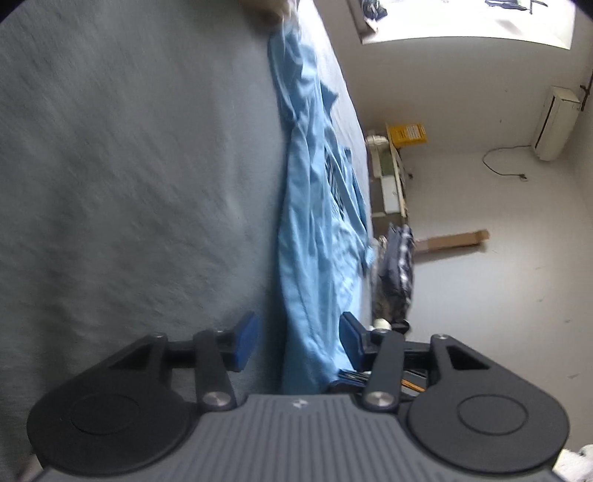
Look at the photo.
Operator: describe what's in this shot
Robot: A gripper faces a large grey fabric surface with crumpled light fabric beside it, in a white-walled room with some clutter in the background.
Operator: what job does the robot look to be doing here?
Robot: Probably handling or folding fabric
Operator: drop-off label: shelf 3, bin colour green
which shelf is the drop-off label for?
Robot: Shelf 3
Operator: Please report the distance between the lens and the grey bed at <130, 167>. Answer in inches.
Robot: About 4.3 inches
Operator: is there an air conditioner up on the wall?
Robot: Yes, a white unit is mounted on the wall.
